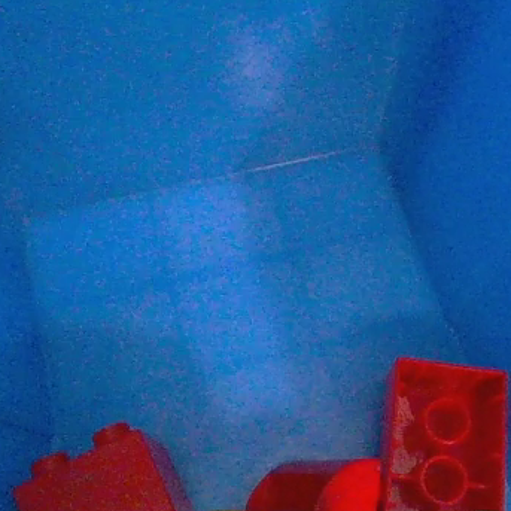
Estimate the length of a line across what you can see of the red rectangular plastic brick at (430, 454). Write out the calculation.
Real size ≈ 3.3 cm
Edges: (381, 453), (503, 457)
Apparent size = sqrt((503 - 381)^2 + (457 - 453)^2) = 122 px
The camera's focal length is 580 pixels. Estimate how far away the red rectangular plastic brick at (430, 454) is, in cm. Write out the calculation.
Distance = focal length * real size / apparent size = 580 * 3.3 / 122 = 15.7 cm
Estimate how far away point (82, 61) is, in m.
0.142
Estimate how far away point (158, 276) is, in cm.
18.7
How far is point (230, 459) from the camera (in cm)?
17.1
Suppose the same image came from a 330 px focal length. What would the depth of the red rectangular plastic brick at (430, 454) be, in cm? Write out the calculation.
Distance = focal length * real size / apparent size = 330 * 3.3 / 122 = 8.9 cm
